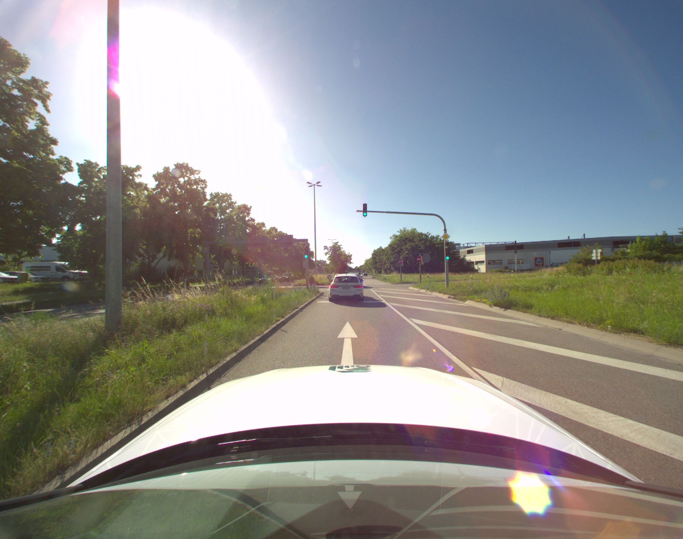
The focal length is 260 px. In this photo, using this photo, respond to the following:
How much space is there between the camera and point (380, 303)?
12.3 meters

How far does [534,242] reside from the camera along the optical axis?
64.6 metres

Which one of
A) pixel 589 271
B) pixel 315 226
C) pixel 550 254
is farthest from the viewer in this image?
pixel 550 254

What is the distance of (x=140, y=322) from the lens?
533cm

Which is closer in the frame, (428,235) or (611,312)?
(611,312)

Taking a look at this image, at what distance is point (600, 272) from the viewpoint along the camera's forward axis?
1631cm

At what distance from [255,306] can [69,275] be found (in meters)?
35.0

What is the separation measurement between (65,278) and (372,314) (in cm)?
3805

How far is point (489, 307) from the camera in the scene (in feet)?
34.1

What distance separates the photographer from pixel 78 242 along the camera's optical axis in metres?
22.2

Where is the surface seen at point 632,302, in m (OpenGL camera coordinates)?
(8.12, -0.96, -7.26)

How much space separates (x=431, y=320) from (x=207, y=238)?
3535cm

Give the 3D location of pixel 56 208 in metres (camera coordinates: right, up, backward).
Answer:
(-19.85, 4.06, -17.48)

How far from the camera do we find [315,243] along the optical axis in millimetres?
36956

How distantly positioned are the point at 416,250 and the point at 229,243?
180 feet

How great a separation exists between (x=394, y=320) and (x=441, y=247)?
7058cm

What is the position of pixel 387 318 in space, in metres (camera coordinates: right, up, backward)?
(1.33, -1.62, -8.24)

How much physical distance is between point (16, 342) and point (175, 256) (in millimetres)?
36546

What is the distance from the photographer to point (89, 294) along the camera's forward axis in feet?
70.1

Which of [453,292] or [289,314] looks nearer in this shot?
[289,314]

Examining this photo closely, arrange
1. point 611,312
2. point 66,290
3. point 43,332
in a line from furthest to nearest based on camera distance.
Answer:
point 66,290 > point 611,312 > point 43,332

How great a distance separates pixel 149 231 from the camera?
26785 mm

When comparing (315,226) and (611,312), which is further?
(315,226)
